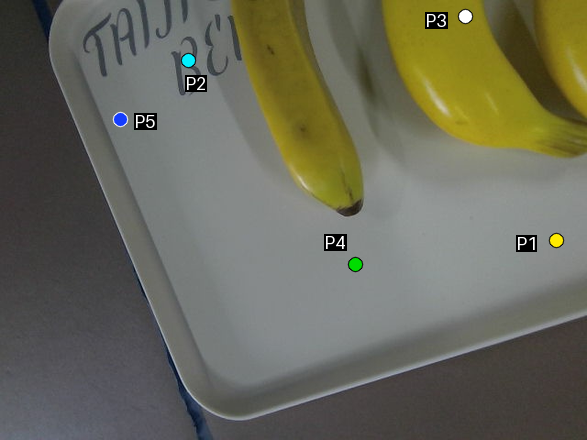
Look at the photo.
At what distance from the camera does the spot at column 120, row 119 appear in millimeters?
Around 259 mm

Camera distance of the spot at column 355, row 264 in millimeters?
Around 224 mm

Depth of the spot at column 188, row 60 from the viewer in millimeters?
Around 243 mm

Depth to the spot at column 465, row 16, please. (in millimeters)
Around 166 mm

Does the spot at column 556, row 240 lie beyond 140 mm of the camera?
Yes

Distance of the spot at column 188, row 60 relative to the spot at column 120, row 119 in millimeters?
Around 57 mm

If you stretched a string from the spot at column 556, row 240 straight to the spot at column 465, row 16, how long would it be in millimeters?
Around 108 mm

